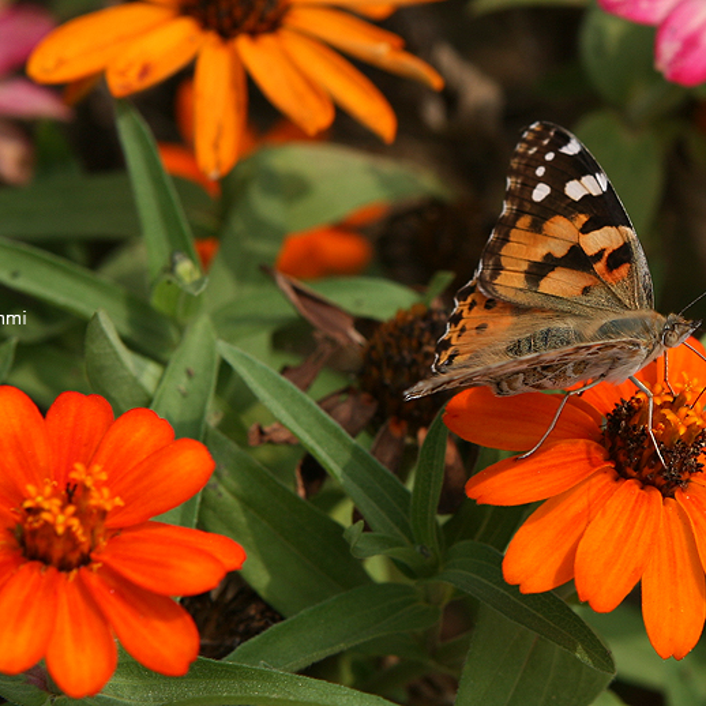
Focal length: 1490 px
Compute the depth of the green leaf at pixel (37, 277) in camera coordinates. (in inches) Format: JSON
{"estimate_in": 8.5}

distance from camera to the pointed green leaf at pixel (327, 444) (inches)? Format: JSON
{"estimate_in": 7.5}

